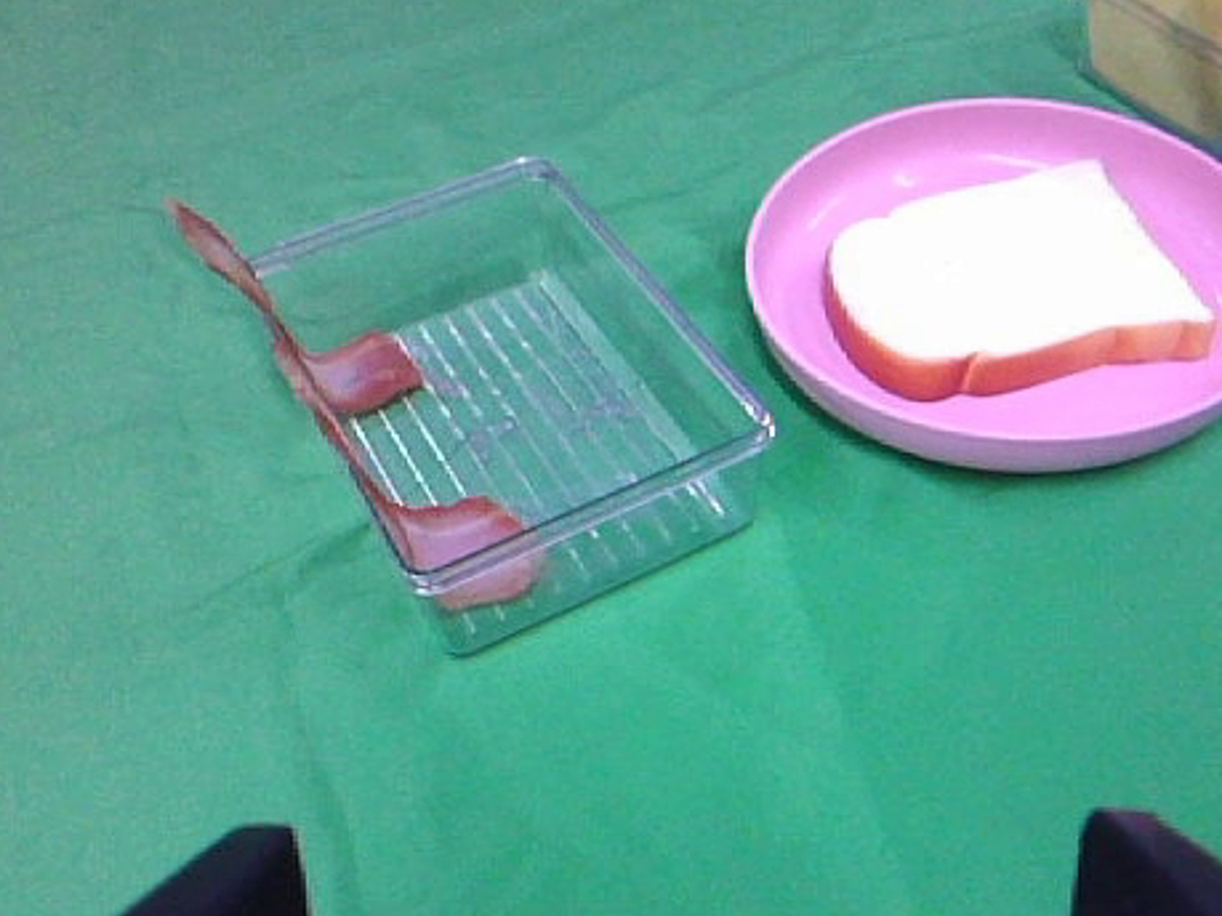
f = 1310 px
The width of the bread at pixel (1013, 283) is 0.132 m.
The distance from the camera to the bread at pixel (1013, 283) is 0.511 m.
